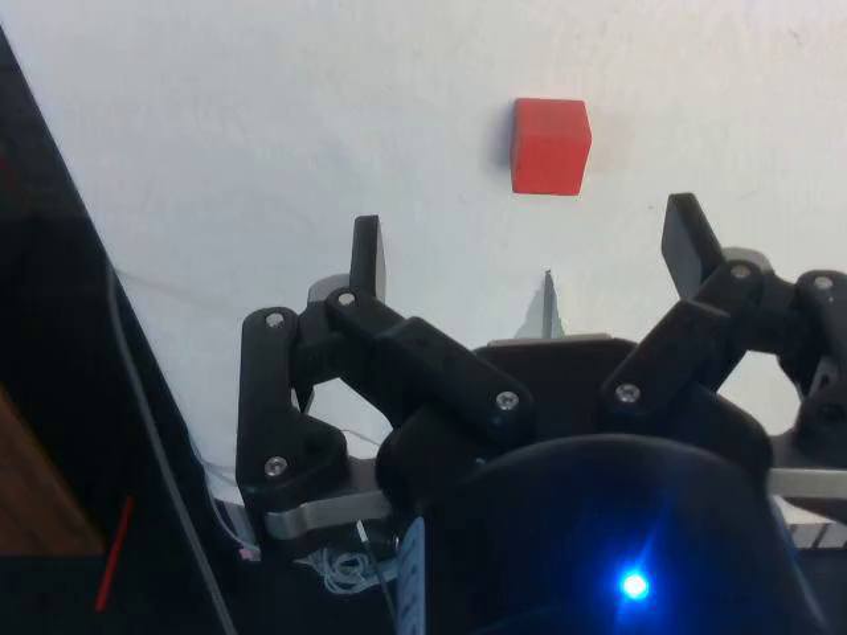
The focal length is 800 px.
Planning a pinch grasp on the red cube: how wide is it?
5 cm.
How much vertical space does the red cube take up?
5 cm.
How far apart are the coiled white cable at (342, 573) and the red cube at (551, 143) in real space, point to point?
73 cm.
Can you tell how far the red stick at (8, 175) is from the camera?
162 cm.
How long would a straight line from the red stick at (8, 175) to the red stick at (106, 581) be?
91 cm.
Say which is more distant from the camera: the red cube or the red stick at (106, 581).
The red stick.
